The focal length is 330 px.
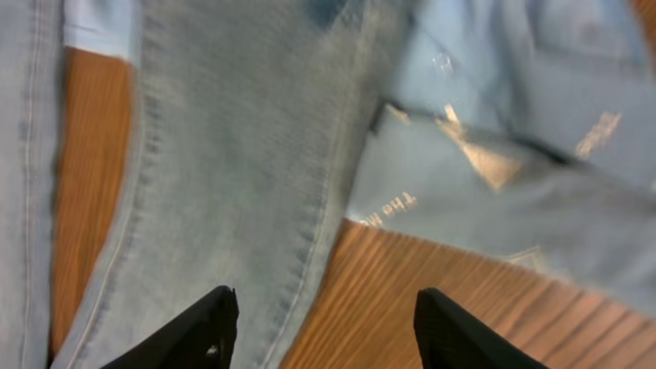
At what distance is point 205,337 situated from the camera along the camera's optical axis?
0.240ft

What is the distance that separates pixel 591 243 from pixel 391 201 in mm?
86

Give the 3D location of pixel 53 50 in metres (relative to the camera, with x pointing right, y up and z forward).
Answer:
(-0.198, 0.097, 0.241)

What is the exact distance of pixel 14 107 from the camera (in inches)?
10.58

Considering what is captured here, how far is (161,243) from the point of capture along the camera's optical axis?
0.255 metres

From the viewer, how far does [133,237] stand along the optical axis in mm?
262

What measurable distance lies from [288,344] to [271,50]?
0.197 meters

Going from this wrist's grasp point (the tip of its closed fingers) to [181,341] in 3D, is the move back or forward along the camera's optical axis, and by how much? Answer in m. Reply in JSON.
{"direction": "back", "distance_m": 0.033}

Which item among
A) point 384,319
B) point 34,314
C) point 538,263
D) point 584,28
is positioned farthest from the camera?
point 34,314

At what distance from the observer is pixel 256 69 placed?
0.157 meters

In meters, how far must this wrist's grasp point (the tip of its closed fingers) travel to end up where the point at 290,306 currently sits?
0.144

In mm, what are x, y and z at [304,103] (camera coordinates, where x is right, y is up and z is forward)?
(-9, 36, 150)

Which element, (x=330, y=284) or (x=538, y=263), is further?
(x=330, y=284)

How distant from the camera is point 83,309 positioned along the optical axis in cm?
30.9

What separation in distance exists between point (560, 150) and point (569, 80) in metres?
0.029

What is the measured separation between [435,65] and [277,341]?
0.210 m

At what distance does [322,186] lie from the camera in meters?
0.164

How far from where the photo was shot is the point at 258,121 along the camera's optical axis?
16.4 cm

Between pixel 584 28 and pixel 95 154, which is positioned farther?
pixel 95 154

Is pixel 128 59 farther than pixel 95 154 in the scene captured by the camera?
No

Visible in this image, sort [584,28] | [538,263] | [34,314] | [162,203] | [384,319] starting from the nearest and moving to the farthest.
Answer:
[584,28], [538,263], [384,319], [162,203], [34,314]

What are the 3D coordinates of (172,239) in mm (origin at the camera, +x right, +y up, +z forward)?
(-115, -42, 249)

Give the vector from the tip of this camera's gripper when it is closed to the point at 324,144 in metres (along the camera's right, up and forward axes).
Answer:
(0.000, 0.053, 0.058)

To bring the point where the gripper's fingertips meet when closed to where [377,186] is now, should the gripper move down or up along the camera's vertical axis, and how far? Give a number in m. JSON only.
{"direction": "up", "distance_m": 0.033}

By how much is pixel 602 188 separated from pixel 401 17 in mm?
110

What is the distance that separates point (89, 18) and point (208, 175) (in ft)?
0.435

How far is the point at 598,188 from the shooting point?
136mm
